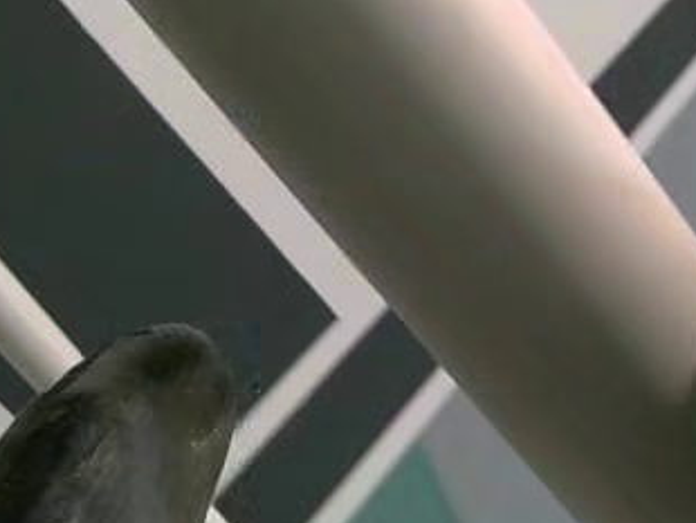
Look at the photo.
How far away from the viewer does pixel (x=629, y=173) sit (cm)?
8.4 cm or so.
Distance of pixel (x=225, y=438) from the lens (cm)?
Around 8.7 cm.
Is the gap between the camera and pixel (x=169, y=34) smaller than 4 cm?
no
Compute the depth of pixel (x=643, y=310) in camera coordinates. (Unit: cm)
I'd say 8.3 cm.
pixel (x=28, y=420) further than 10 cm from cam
no
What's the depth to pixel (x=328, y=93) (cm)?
Its depth is about 7.8 cm.
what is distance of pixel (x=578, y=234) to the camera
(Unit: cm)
I'd say 8.1 cm.
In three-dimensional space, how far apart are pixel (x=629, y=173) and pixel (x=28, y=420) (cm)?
About 5.7 cm, straight-line.
